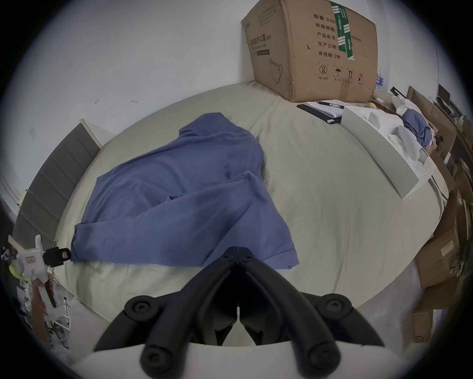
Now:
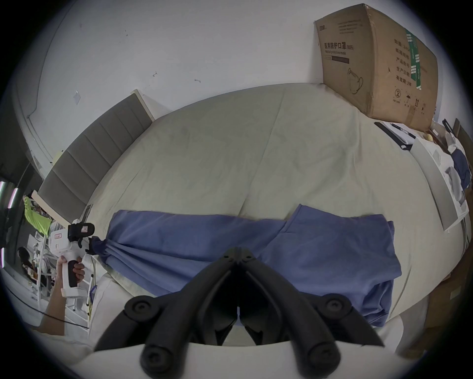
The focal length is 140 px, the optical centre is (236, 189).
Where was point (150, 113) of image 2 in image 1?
[97, 141]
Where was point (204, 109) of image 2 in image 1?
[139, 129]
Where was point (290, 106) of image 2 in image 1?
[209, 111]
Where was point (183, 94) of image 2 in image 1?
[124, 117]
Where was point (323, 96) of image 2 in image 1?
[247, 92]
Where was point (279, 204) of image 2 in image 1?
hidden
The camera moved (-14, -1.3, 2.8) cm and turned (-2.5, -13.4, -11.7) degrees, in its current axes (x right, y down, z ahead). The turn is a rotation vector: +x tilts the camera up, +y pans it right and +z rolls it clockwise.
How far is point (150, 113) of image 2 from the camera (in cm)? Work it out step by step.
In image 1: (97, 141)
Lens distortion: too large to triangulate
Depth: about 106.5 cm
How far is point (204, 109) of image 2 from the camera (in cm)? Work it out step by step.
In image 1: (139, 129)
Lens distortion: too large to triangulate
Depth: about 71.6 cm
